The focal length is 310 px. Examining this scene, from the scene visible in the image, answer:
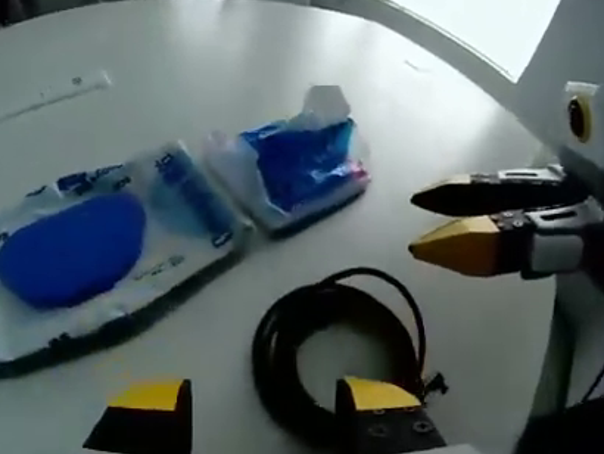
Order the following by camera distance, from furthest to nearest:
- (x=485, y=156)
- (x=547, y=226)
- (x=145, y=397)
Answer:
(x=485, y=156) → (x=547, y=226) → (x=145, y=397)

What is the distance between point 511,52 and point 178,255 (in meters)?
2.138

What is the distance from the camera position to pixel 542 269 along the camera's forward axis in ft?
0.397

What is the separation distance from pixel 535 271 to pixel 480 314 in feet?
0.476

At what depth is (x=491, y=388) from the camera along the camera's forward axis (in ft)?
0.668

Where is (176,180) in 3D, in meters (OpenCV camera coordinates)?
(-0.094, -0.035, 0.220)

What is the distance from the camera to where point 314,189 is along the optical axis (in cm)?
25.4

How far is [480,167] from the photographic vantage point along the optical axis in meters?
0.430

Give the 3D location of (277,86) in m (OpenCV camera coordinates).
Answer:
(-0.030, -0.190, 0.391)

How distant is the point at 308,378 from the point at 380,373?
2.02 inches

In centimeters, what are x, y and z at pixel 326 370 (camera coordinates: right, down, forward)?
(1.6, 9.1, 18.4)

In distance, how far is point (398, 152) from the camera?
1.203 ft

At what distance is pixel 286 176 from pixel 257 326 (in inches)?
4.63

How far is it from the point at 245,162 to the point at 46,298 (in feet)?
0.571

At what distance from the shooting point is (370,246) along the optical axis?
10.12 inches

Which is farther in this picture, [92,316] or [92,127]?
[92,127]

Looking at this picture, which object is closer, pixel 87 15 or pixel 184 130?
pixel 184 130

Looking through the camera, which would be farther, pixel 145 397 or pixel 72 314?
pixel 72 314

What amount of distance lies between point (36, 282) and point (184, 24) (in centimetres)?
57.1

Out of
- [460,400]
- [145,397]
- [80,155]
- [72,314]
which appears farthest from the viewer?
[80,155]

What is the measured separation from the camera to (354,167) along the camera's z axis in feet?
0.956

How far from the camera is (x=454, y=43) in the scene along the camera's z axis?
63.64 inches

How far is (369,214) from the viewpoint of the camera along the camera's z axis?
280mm
